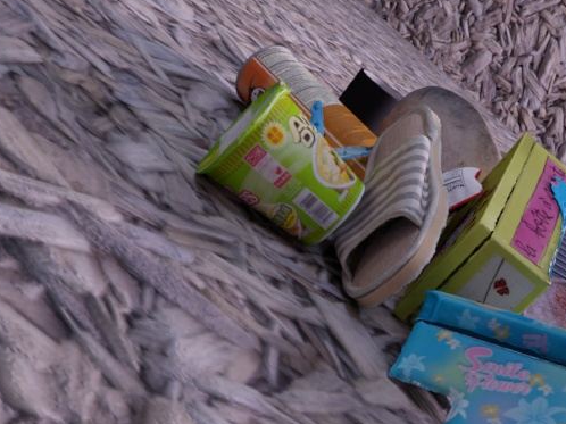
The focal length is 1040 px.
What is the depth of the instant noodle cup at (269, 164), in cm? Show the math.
Opposite edges: (232, 123), (344, 220)
Real size across the view ≈ 11.9 cm
Size in the image = √((344 - 232)² + (220 - 123)²) = 148 px
Distance from the camera = focal length · real size / size in the image = 1040 · 11.9 / 148 = 83.6 cm
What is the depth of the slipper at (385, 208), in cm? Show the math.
Opposite edges: (438, 117), (357, 302)
Real size across the view ≈ 17.2 cm
Size in the image = √((438 - 357)² + (302 - 117)²) = 202 px
Distance from the camera = focal length · real size / size in the image = 1040 · 17.2 / 202 = 88.6 cm
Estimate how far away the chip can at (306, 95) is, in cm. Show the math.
Opposite edges: (246, 60), (374, 144)
Real size across the view ≈ 15.8 cm
Size in the image = √((374 - 246)² + (144 - 60)²) = 153 px
Distance from the camera = focal length · real size / size in the image = 1040 · 15.8 / 153 = 107.4 cm
